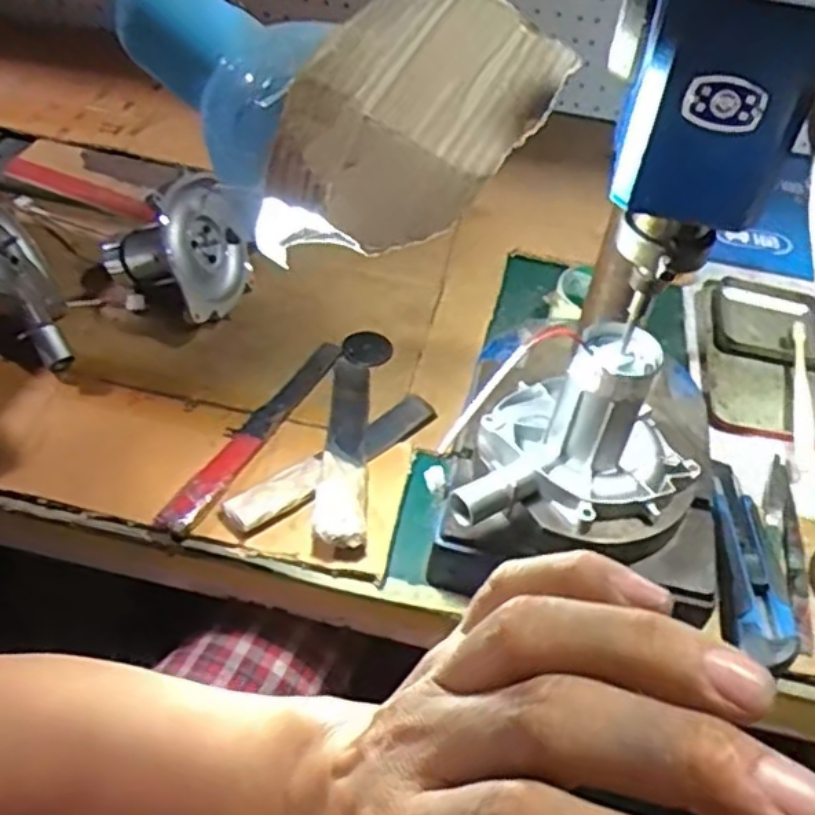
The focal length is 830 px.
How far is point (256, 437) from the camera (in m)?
0.663
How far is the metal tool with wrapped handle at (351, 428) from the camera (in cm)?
68.0
